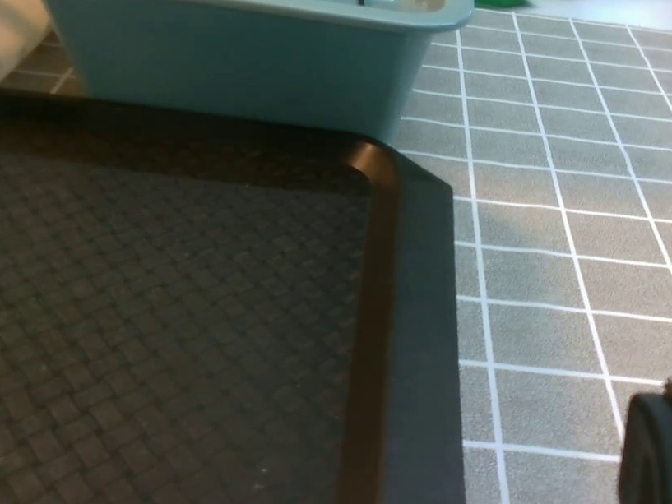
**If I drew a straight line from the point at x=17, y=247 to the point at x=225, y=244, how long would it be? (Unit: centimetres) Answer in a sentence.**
Taking depth into account, the point at x=17, y=247 and the point at x=225, y=244 are 8.8 centimeters apart.

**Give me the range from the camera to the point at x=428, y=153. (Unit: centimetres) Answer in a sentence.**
From the lens, the point at x=428, y=153 is about 45.2 centimeters away.

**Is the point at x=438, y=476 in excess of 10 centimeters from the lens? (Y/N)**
Y

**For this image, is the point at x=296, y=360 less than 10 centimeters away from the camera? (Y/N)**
N

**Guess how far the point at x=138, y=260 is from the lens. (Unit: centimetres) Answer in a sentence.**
From where the picture was taken, the point at x=138, y=260 is about 34.7 centimeters away.

